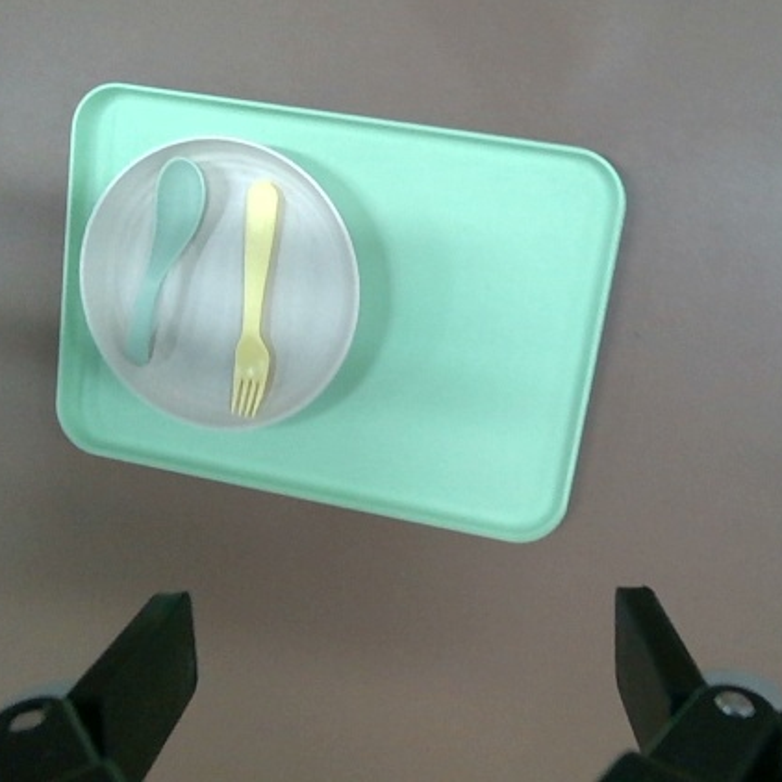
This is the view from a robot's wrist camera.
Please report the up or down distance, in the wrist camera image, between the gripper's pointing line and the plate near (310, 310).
1.6 inches up

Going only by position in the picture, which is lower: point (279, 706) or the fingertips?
Point (279, 706)

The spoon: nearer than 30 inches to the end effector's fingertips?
Yes

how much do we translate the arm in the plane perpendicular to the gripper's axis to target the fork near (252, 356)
4.9 inches to the left, 0.4 inches up

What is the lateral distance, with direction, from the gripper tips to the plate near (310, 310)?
3.3 inches to the left

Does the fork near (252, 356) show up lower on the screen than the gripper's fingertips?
No

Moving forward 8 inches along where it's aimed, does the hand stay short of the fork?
Yes

